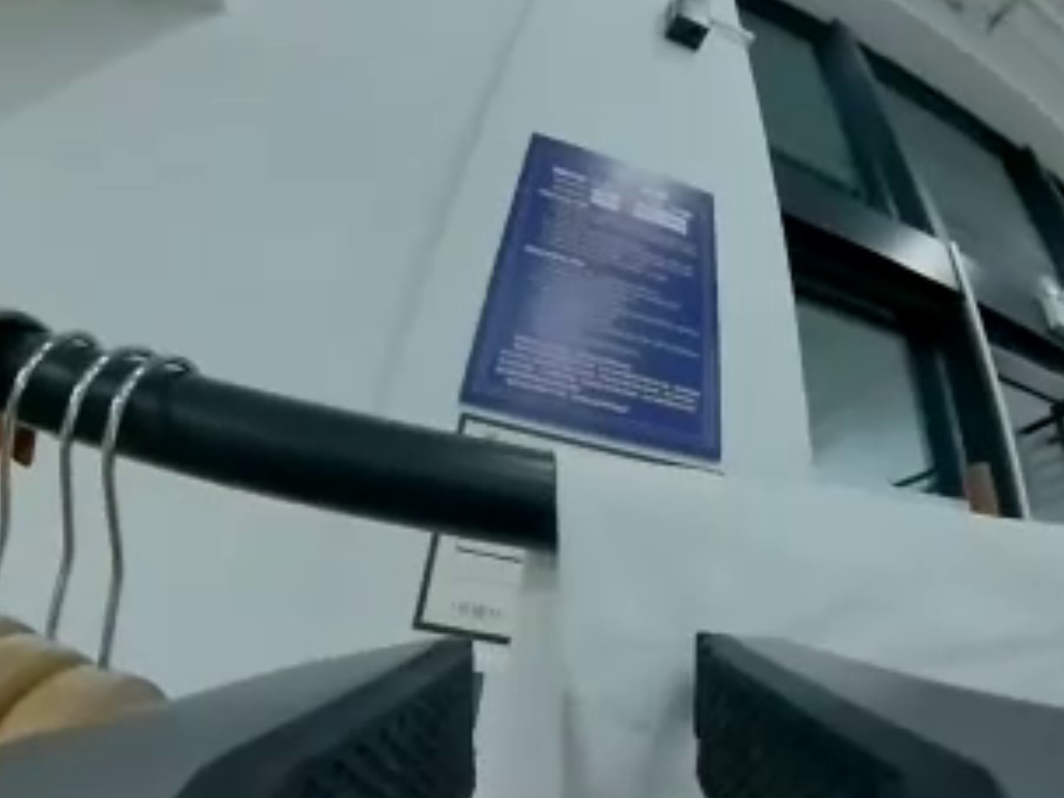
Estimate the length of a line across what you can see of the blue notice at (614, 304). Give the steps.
Real size ≈ 30.0 cm
Endpoints: (491, 273), (721, 332)
Size in pixels = √((721 - 491)² + (332 - 273)²) = 237 px
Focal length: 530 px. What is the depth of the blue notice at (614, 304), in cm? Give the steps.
Depth = focal length × real size / size in pixels = 530 × 30.0 / 237 = 67.1 cm
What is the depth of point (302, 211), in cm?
57.2
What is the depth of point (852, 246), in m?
1.361
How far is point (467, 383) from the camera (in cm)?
53.7
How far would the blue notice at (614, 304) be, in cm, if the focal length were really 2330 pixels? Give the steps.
Depth = focal length × real size / size in pixels = 2330 × 30.0 / 237 = 294.9 cm
